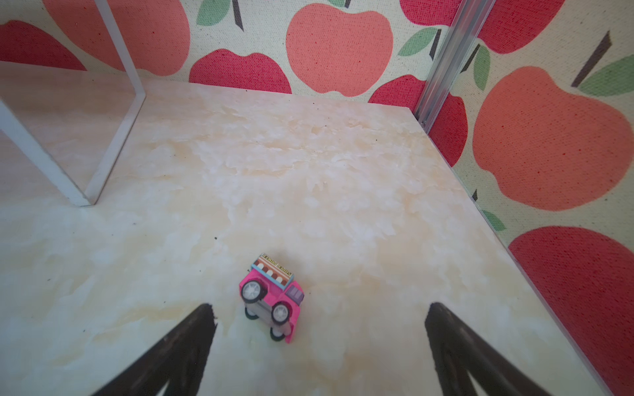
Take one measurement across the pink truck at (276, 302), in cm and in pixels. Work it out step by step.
Actual span ≈ 4.4 cm
Edge pixels: (243, 278), (298, 317)
Span in pixels = √((298 - 243)² + (317 - 278)²) = 67 px
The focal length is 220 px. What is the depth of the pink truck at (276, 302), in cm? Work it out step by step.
Distance = focal length · actual span / span in pixels = 220 · 4.4 / 67 = 14.4 cm
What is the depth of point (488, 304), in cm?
18.9
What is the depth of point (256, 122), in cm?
32.6
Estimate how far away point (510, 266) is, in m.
0.22
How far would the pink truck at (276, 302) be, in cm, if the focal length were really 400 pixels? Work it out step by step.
Distance = focal length · actual span / span in pixels = 400 · 4.4 / 67 = 26.3 cm
